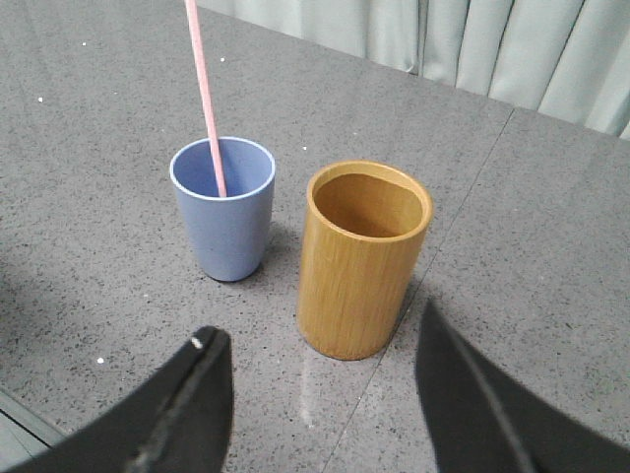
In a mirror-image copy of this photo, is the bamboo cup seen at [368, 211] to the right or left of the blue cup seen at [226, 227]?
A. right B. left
B

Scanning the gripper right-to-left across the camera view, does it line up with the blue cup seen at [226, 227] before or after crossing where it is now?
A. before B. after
B

